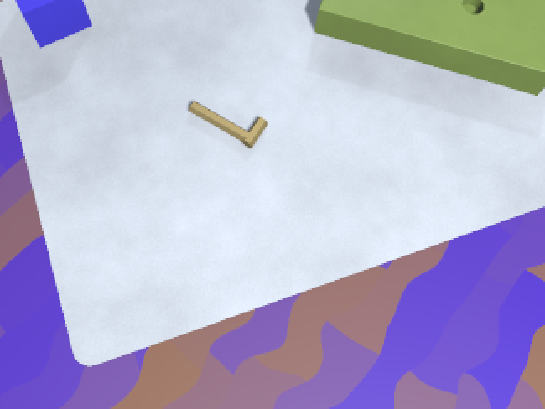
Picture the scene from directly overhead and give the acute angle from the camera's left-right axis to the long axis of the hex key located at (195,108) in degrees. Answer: ~31 deg
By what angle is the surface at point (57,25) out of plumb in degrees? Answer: ~0 deg
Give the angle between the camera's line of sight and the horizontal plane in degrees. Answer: ~71 deg
